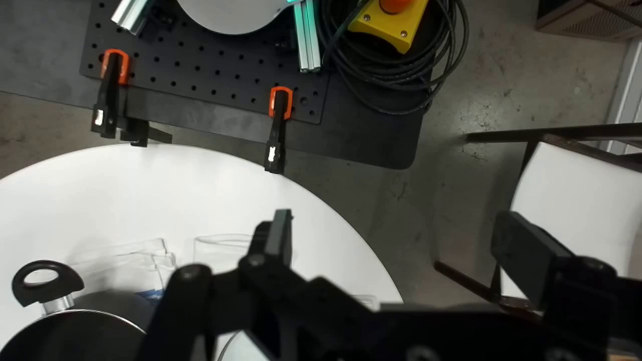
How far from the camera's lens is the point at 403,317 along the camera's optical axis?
92 mm

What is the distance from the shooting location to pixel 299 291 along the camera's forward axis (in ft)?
0.310

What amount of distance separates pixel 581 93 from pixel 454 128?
1.877 ft

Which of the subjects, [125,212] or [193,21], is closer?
[193,21]

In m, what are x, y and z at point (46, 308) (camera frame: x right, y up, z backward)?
(-0.366, -0.168, -0.488)

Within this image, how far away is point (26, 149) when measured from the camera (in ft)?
4.554

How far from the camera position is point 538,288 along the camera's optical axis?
0.426 ft

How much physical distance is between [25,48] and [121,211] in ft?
0.855

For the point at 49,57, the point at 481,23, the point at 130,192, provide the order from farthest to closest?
the point at 481,23 → the point at 130,192 → the point at 49,57

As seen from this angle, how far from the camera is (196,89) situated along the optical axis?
50.2cm

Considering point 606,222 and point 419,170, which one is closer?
point 606,222

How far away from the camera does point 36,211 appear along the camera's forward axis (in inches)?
23.25

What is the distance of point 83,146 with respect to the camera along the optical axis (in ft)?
4.609

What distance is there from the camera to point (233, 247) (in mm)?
613

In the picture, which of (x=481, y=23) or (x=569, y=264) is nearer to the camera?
(x=569, y=264)

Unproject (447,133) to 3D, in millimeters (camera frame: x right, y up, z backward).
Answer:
(511, 200, -1511)

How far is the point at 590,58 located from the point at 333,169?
3.870 ft

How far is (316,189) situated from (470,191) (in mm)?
640

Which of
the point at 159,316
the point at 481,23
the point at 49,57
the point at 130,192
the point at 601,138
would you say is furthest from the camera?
the point at 481,23

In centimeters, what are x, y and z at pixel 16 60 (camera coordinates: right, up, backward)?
(-40.7, 16.2, -49.0)

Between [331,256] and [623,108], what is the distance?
1.594 meters

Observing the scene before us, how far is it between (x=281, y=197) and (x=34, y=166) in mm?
394

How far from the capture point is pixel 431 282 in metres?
1.535
